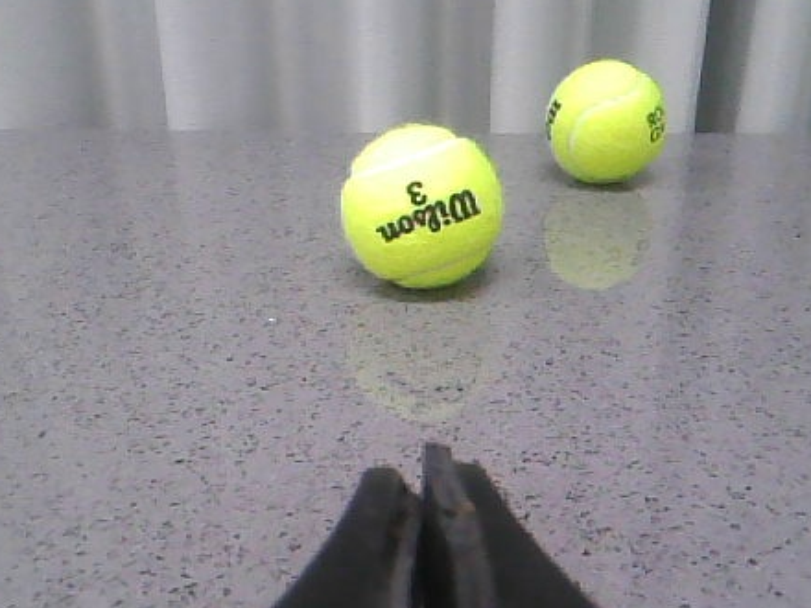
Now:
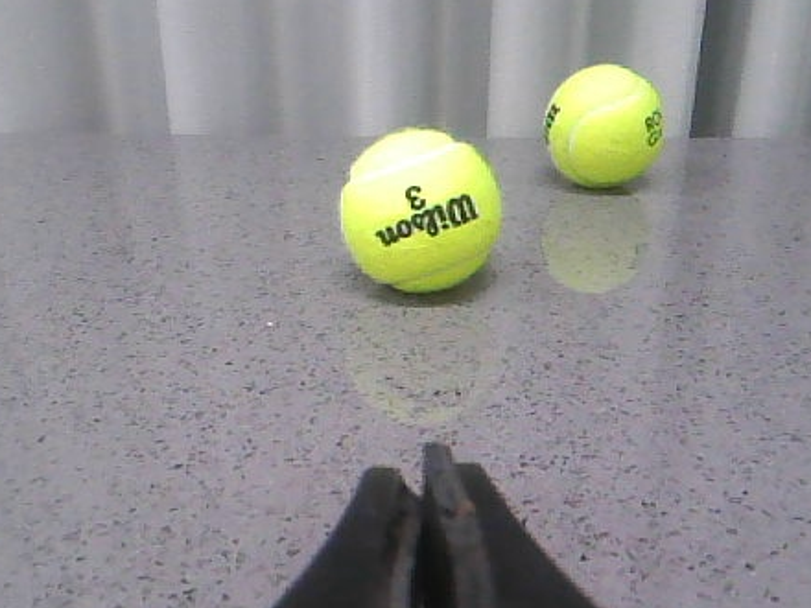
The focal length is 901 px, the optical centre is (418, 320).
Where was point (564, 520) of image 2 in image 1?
[567, 515]
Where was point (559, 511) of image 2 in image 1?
[561, 506]
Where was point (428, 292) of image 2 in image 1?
[429, 287]
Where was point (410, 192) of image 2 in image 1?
[411, 188]
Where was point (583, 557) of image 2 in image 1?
[585, 552]
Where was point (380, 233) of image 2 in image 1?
[382, 228]
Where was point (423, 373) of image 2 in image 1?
[424, 368]
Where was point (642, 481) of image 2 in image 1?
[644, 477]
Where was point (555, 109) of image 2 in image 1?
[557, 105]
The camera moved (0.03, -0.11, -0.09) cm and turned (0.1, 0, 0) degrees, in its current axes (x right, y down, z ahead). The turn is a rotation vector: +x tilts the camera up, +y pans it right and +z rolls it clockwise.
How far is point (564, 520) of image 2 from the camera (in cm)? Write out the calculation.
Match in image 1: (567, 515)
Lens distortion: small
Without the rotation = (567, 515) rotated by (-0.1, 0, 0) degrees = (567, 517)
Parallax in x = 567 - 564 = 3 px, too small to triangulate
Depth by eye ~ 24.8 cm
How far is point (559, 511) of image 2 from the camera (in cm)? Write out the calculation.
Match in image 1: (561, 506)
Lens distortion: small
Without the rotation = (561, 506) rotated by (-0.1, 0, 0) degrees = (561, 508)
Parallax in y = 508 - 511 = -3 px, too small to triangulate
Depth by eye ~ 25.2 cm
